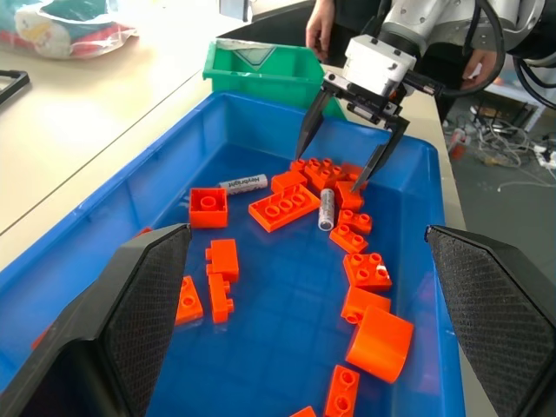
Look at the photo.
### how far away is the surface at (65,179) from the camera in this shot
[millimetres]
Somewhere near 321 millimetres.

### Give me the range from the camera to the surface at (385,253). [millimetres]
292 millimetres or so.

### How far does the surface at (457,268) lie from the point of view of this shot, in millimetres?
It's roughly 86 millimetres from the lens.

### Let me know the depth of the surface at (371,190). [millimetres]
Around 356 millimetres.

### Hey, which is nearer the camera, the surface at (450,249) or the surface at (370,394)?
Going with the surface at (450,249).

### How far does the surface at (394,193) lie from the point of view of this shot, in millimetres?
Roughly 357 millimetres.

